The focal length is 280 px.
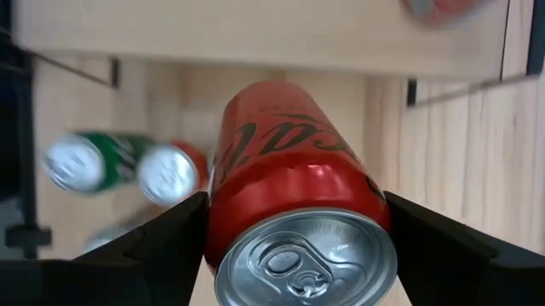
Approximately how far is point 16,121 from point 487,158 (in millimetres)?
639

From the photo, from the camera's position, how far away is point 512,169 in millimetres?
377

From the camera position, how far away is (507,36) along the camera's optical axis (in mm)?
229

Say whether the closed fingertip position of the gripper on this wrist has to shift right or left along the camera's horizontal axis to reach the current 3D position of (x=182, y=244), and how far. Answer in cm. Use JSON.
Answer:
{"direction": "left", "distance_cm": 3.6}

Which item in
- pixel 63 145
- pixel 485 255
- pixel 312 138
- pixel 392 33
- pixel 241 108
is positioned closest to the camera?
pixel 485 255

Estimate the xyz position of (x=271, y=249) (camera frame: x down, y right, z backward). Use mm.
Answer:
(26, 0, -76)

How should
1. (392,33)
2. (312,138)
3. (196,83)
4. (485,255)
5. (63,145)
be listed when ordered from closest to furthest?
(485,255) < (312,138) < (392,33) < (63,145) < (196,83)

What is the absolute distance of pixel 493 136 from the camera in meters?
0.374

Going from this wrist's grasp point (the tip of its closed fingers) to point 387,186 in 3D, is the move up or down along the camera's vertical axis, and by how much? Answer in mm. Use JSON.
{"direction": "down", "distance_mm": 26}

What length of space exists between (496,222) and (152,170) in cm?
45.1

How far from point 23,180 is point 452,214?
1.942 ft

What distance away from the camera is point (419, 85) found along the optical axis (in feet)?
1.214

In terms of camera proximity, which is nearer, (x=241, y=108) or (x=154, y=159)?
(x=241, y=108)

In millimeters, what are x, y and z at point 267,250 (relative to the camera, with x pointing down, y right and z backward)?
(27, -1, -76)

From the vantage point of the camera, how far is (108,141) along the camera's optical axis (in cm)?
27.0

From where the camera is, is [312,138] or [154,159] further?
[154,159]

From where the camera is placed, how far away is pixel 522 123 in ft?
1.220

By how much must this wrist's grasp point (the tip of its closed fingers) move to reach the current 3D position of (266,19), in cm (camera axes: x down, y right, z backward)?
(-13.1, -1.4, -12.0)

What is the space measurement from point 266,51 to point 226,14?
4.5 cm

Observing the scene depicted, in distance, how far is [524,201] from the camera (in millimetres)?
380

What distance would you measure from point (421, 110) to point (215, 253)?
0.378m

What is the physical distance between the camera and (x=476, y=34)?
9.02 inches

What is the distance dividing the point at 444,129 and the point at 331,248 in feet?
1.227

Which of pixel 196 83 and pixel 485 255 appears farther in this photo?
pixel 196 83

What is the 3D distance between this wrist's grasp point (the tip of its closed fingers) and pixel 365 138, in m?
0.294

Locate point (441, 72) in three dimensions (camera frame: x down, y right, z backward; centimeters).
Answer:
(-6.9, 14.5, -23.2)

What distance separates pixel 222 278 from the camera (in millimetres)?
77
